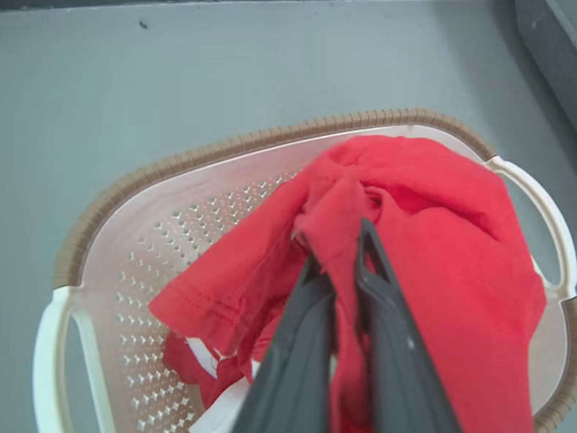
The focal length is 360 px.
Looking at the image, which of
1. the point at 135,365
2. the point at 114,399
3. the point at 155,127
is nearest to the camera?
the point at 114,399

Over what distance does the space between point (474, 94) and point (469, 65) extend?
5.2 cm

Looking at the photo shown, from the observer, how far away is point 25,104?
0.377 m

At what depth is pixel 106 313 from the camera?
0.210 metres

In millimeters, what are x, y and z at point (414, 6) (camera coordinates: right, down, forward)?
(184, -309, 485)

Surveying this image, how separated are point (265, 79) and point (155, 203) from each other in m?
0.247

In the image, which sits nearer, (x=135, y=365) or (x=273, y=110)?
(x=135, y=365)

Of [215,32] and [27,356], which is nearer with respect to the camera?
[27,356]

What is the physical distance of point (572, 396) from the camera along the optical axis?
184mm

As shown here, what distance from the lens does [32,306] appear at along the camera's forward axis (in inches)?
12.56

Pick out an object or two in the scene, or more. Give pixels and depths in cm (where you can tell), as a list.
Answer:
- basket (120, 187): 20.3 cm
- plain red garment (453, 230)

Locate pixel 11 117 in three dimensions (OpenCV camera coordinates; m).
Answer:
(-0.265, -0.096, 0.371)

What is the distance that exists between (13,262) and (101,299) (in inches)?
7.05

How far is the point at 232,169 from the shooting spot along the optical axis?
0.235 m

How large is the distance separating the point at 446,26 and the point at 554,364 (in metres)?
0.474

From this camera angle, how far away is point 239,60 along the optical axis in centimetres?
42.0

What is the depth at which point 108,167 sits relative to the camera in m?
0.364

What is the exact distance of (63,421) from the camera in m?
0.151
